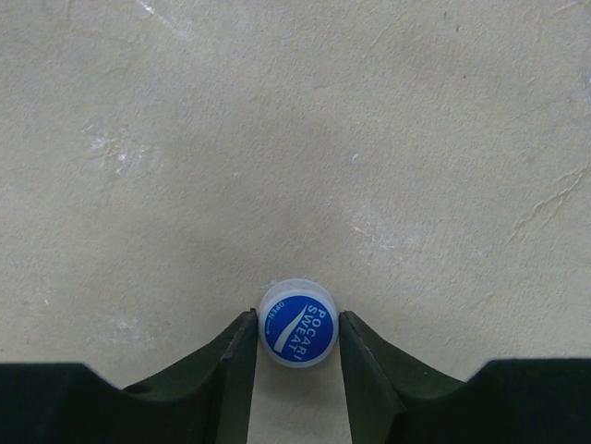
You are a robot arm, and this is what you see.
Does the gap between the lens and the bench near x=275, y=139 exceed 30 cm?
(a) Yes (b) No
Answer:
(b)
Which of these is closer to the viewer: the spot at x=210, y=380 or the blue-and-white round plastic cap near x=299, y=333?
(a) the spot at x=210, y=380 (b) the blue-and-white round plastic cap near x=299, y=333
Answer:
(a)
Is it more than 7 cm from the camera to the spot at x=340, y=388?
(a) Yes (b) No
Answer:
(a)
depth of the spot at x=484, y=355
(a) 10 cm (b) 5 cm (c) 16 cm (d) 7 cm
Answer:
(c)
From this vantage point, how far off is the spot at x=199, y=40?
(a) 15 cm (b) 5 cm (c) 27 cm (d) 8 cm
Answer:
(a)
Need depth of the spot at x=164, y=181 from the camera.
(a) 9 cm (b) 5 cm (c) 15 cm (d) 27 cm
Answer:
(c)
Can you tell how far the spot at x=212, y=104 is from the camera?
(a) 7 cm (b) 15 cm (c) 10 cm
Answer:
(b)
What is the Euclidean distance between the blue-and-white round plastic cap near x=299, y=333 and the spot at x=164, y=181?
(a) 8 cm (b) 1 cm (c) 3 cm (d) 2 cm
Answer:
(a)
